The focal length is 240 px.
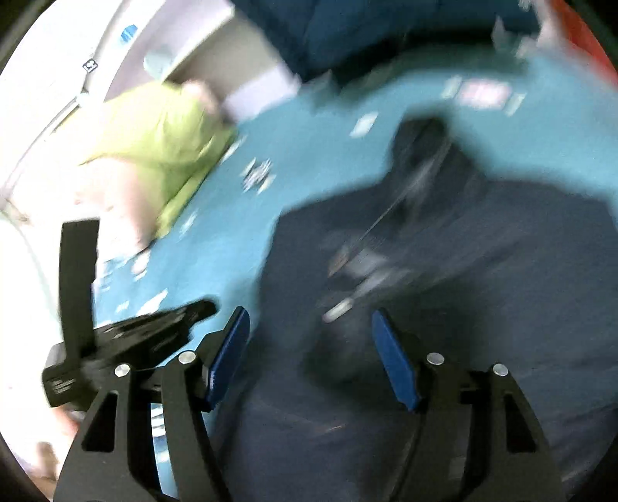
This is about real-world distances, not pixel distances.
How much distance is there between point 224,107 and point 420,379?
1.12m

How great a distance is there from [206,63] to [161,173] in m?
0.50

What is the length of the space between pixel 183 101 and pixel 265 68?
0.33 metres

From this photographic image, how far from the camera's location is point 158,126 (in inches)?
22.32

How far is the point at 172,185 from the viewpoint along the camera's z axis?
2.258 ft

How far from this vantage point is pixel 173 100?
0.57m

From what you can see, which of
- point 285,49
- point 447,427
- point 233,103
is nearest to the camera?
point 447,427

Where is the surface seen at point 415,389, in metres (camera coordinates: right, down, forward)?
(0.036, 0.046, 0.065)

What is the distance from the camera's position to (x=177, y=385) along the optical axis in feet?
0.20

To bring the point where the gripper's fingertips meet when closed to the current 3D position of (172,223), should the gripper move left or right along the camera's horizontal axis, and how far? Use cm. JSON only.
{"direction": "left", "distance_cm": 45.8}

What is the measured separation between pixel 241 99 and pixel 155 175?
0.49 m

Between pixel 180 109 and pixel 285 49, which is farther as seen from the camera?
pixel 180 109

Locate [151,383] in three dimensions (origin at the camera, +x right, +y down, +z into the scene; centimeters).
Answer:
(-5.9, 4.9, 6.5)

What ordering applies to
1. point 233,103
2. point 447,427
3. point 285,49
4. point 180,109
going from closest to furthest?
point 447,427, point 285,49, point 180,109, point 233,103

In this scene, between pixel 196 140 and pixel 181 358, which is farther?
pixel 196 140

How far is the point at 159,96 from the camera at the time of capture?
537 mm

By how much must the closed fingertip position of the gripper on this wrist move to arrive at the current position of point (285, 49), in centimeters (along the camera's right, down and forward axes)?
(-4.7, -44.5, 21.5)

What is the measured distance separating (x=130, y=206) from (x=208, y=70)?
0.61m

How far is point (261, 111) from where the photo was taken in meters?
0.87

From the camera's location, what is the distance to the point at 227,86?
761mm

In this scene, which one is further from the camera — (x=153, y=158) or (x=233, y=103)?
(x=233, y=103)

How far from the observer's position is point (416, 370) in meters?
0.07

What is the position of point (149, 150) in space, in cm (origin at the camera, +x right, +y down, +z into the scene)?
(-50.6, -32.7, 58.0)

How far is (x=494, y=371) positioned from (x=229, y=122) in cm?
116.7

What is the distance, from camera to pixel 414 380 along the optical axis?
0.223 feet

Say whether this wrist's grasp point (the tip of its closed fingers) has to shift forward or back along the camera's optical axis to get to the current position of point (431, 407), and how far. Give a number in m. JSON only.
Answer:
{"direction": "back", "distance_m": 0.076}

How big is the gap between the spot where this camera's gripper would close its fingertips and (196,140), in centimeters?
78.2
